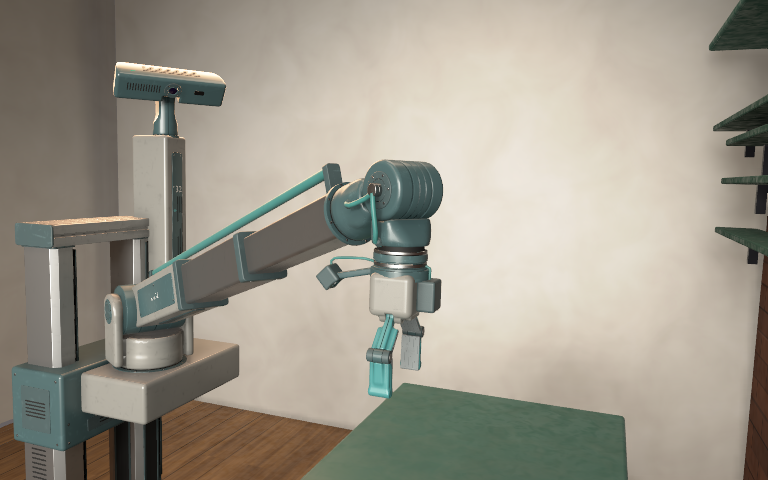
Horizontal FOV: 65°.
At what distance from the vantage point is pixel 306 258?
0.876m

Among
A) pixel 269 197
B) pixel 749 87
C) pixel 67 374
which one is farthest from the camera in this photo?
pixel 269 197

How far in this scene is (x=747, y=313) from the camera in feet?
8.598

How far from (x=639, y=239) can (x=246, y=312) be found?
7.156 feet

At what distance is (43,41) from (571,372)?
133.75 inches

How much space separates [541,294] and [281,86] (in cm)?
179.3

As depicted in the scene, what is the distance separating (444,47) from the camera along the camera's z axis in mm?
2994

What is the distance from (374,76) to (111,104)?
189.0cm

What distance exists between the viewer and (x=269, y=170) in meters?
3.410

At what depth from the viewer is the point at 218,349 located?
1516mm

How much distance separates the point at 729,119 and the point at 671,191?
752 mm

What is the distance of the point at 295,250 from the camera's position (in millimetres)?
824

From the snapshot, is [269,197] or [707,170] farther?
[269,197]

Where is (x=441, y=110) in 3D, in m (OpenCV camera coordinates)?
(0.290, -0.653, 3.027)

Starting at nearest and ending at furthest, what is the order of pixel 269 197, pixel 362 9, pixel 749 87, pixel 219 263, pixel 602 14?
pixel 219 263 → pixel 749 87 → pixel 602 14 → pixel 362 9 → pixel 269 197

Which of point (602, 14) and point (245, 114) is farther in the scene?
point (245, 114)

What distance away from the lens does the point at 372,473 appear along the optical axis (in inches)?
39.08

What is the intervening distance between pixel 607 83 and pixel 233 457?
8.336ft

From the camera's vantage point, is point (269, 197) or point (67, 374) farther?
point (269, 197)

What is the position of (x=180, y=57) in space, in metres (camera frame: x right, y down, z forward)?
(-1.207, -1.083, 3.559)

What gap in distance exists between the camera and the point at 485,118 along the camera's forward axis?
116.23 inches

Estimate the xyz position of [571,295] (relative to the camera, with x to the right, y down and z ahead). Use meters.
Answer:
(0.900, 0.266, 2.878)

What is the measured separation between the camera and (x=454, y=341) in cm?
310.6
